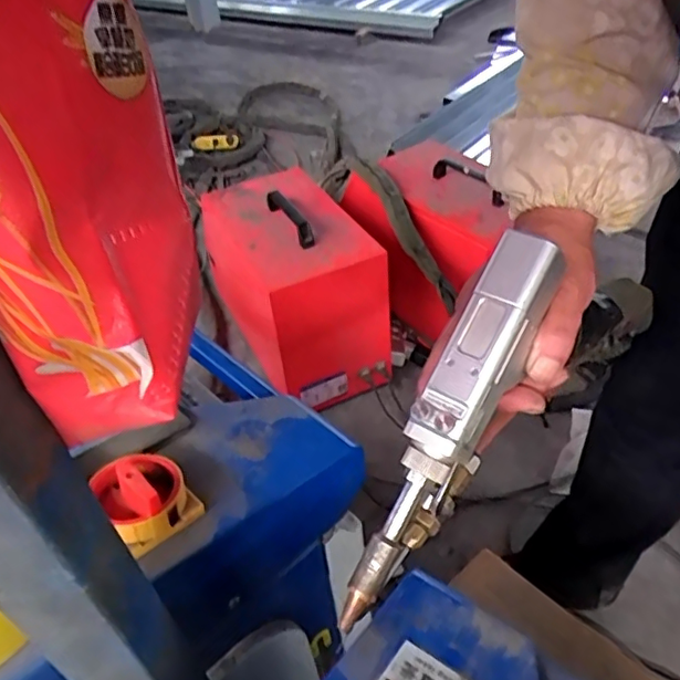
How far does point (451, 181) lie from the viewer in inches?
54.67

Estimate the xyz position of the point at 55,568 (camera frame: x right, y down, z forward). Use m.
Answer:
(-0.109, 0.088, 0.238)

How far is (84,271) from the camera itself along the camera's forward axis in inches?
7.62

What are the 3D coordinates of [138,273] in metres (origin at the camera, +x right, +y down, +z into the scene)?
(-0.070, -0.023, 0.218)

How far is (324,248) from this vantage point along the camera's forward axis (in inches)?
49.52

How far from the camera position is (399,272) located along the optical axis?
1.52 metres

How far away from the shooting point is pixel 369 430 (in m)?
1.34

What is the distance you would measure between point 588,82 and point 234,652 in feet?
1.59

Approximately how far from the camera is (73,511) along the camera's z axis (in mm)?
250

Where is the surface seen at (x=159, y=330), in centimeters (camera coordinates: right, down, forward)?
(-6.4, -0.4, 22.3)

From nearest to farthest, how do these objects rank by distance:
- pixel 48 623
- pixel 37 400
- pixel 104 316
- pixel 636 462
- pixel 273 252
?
pixel 104 316 < pixel 37 400 < pixel 48 623 < pixel 636 462 < pixel 273 252

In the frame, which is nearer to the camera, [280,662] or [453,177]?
[280,662]

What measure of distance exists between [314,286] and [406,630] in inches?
35.56

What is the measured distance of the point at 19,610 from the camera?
25.7 centimetres

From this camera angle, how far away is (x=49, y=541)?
0.23 meters

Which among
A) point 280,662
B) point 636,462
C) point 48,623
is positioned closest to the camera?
point 48,623

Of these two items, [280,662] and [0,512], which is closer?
[0,512]

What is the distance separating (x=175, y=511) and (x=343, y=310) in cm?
89.2

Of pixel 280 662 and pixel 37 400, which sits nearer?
pixel 37 400

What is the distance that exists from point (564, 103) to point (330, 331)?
2.942 feet

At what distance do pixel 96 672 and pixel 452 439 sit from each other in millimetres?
212

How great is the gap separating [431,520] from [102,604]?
0.19 meters

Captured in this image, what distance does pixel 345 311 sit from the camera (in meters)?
1.28
